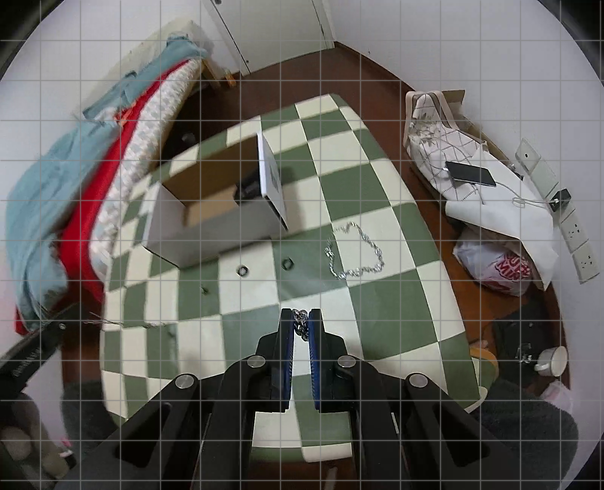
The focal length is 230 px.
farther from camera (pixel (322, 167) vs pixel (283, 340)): pixel (322, 167)
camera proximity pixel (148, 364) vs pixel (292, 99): pixel (148, 364)
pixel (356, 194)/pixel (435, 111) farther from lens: pixel (435, 111)
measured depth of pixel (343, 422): 17.9 centimetres
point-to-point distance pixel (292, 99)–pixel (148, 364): 149.0 centimetres
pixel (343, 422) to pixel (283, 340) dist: 16.5 centimetres
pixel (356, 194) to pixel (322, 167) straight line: 6.9 centimetres
